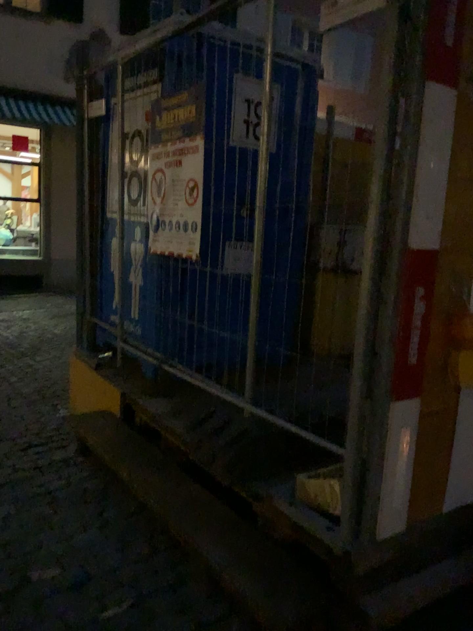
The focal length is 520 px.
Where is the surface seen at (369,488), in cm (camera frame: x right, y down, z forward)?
(46, 62, 180)

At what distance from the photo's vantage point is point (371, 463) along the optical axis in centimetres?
179

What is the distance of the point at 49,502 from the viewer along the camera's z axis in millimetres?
2797

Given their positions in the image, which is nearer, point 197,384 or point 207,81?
point 197,384

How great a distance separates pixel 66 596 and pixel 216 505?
0.71m

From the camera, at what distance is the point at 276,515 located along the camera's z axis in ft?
7.33

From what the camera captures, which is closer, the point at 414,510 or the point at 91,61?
the point at 414,510

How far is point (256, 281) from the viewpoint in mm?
2344

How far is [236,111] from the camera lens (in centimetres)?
320

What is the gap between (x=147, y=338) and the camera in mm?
3477

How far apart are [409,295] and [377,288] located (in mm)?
114

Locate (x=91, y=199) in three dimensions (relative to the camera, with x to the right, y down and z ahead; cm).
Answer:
(-115, -87, 416)

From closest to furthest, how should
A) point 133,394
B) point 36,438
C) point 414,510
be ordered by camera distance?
point 414,510 → point 133,394 → point 36,438

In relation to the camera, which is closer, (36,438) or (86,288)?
(36,438)

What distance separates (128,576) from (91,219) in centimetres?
282

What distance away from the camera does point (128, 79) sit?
357cm

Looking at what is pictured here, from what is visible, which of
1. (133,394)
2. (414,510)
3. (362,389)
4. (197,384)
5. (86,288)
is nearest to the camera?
(362,389)

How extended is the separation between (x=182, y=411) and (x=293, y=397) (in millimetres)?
642

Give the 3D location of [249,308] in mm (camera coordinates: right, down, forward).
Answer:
(59, -2, 2328)

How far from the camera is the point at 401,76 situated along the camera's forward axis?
1.59 m

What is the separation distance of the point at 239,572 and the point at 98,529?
89 centimetres

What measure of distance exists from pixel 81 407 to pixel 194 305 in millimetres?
1349

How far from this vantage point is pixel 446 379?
1.86 metres
